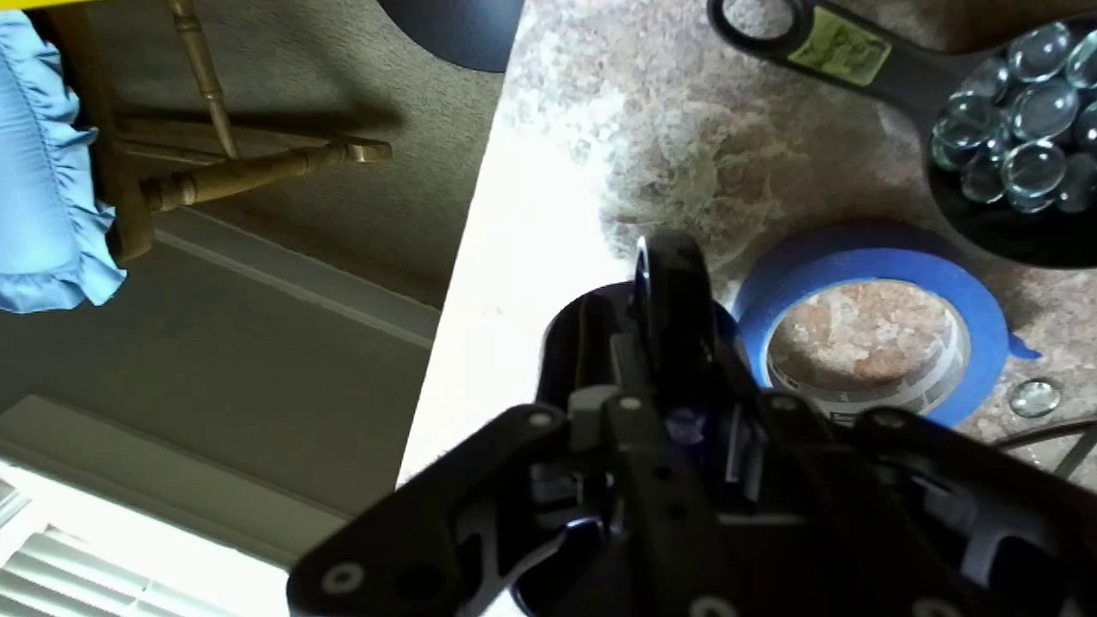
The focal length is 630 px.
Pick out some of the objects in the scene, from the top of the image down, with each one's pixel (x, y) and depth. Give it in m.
- black ladle: [825, 41], 0.197 m
- clear glass bead: [1035, 56], 0.209 m
- clear glass bead: [989, 80], 0.216 m
- clear glass bead: [1046, 110], 0.217 m
- clear glass bead: [967, 120], 0.218 m
- clear glass bead: [1001, 140], 0.222 m
- clear glass bead: [947, 158], 0.229 m
- clear glass bead: [1030, 169], 0.224 m
- wooden chair: [224, 173], 0.671 m
- clear glass bead: [981, 182], 0.233 m
- clear glass bead: [1024, 205], 0.231 m
- light blue chair cushion: [54, 254], 0.534 m
- blue tape roll: [965, 369], 0.258 m
- clear glass bead: [1038, 398], 0.287 m

